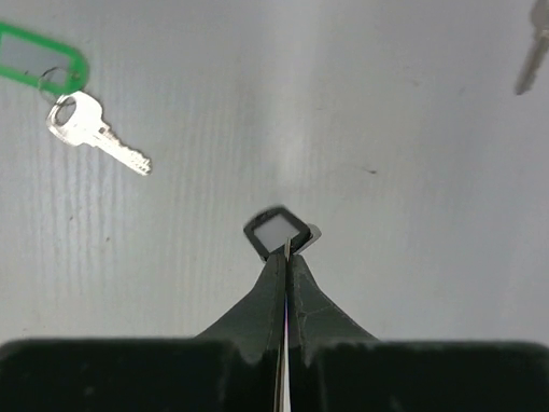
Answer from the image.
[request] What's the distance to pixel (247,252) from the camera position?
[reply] About 23 centimeters from the camera.
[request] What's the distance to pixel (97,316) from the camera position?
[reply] About 23 centimeters from the camera.
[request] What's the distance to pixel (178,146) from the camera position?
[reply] About 21 centimeters from the camera.
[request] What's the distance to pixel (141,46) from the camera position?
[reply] About 20 centimeters from the camera.
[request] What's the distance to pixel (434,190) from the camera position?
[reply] About 23 centimeters from the camera.
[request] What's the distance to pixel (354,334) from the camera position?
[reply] About 8 centimeters from the camera.
